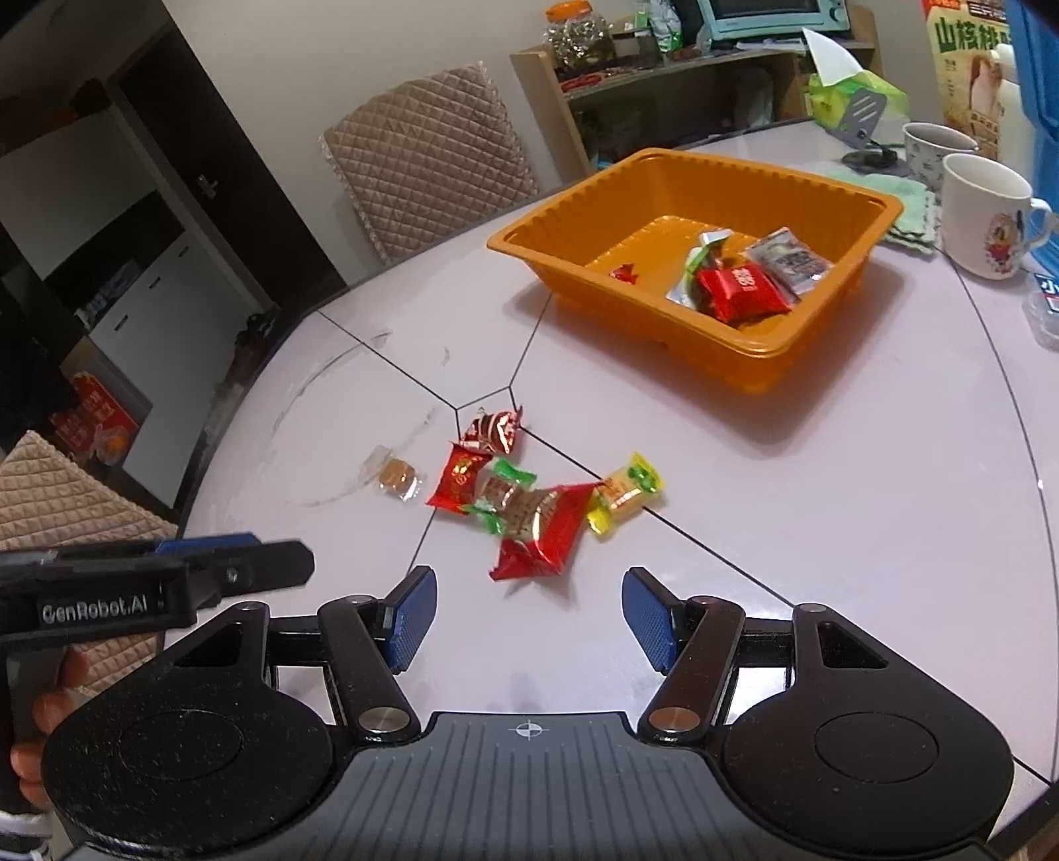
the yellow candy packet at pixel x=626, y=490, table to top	1.5 cm
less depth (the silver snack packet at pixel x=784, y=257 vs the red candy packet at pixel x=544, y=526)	the red candy packet
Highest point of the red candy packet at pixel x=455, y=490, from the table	2.0 cm
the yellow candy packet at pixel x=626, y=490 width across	2.5 cm
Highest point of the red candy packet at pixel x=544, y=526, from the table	3.8 cm
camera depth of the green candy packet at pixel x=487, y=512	28.9 cm
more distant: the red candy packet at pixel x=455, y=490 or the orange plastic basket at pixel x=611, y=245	the orange plastic basket
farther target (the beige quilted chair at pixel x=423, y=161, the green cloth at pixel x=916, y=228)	the beige quilted chair
